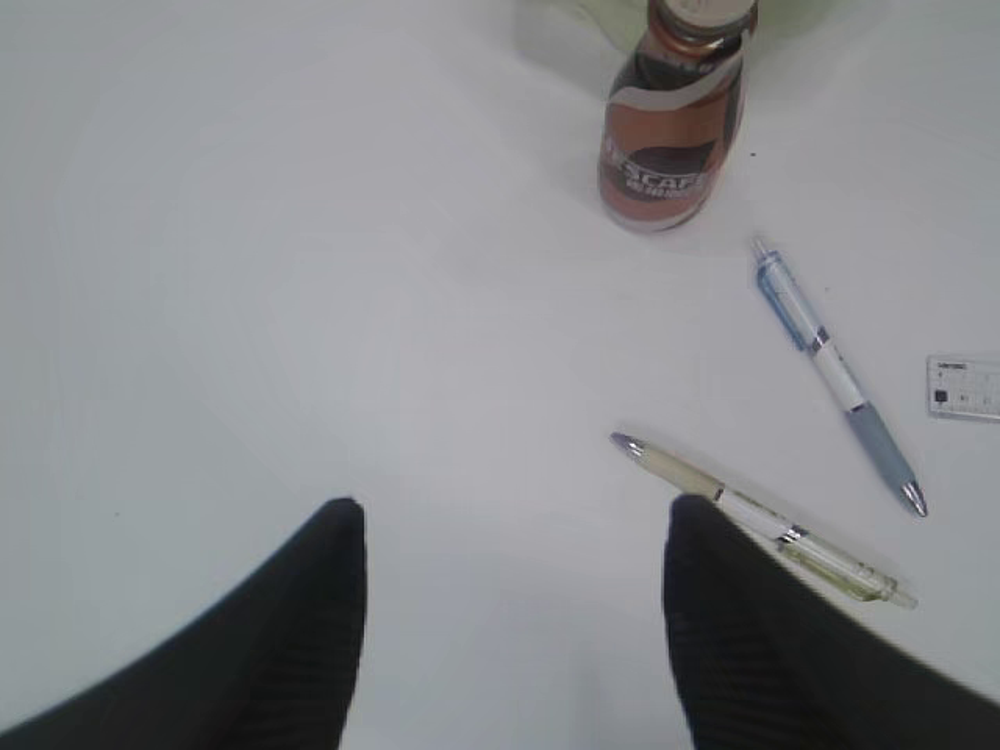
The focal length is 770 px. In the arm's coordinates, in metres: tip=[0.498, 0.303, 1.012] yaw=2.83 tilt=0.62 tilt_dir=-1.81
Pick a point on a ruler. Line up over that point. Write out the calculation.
Ruler: pixel (963, 383)
Spot straight below the gripper: (533, 547)
Offset right in the image: about 0.202 m
Offset up in the image: about 0.078 m
Image right, in the arm's axes = (cos(yaw), sin(yaw)) = (cos(2.83), sin(2.83)) = (-0.952, 0.307)
Image up, in the arm's axes = (-sin(yaw), cos(yaw)) = (-0.307, -0.952)
Move = offset right * image right + offset up * image up = 0.202 * (-0.952, 0.307) + 0.078 * (-0.307, -0.952) = (-0.216, -0.012) m
New position = tip + move = (0.498, 0.303) + (-0.216, -0.012) = (0.282, 0.291) m
Length of the move = sqrt((-0.216)^2 + (-0.012)^2) = 0.216 m
Already lined up (within 0.02 m)? 0.216 >= 0.02, so no
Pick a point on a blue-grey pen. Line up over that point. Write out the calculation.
Blue-grey pen: pixel (775, 282)
Spot straight below the gripper: (533, 547)
Offset right in the image: about 0.117 m
Offset up in the image: about 0.125 m
Image right, in the arm's axes = (cos(yaw), sin(yaw)) = (cos(2.83), sin(2.83)) = (-0.952, 0.307)
Image up, in the arm's axes = (-sin(yaw), cos(yaw)) = (-0.307, -0.952)
Move = offset right * image right + offset up * image up = 0.117 * (-0.952, 0.307) + 0.125 * (-0.307, -0.952) = (-0.150, -0.083) m
New position = tip + move = (0.498, 0.303) + (-0.150, -0.083) = (0.348, 0.220) m
Length of the move = sqrt((-0.150)^2 + (-0.083)^2) = 0.171 m
Already lined up (within 0.02 m)? 0.171 >= 0.02, so no
